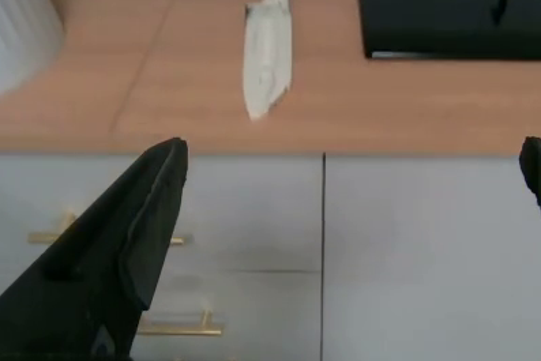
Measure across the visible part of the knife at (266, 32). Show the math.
Actual span: about 4.2 cm
Edge pixels: (245, 32), (292, 32)
Apparent span = 292 - 245 = 47 px
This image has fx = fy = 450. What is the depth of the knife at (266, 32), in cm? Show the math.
Depth = focal length * actual span / apparent span = 450 * 4.2 / 47 = 40.2 cm
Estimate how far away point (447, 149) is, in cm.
34.4
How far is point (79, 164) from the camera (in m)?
0.39
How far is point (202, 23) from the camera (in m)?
0.43
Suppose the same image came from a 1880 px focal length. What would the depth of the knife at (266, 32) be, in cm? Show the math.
Depth = focal length * actual span / apparent span = 1880 * 4.2 / 47 = 168.0 cm
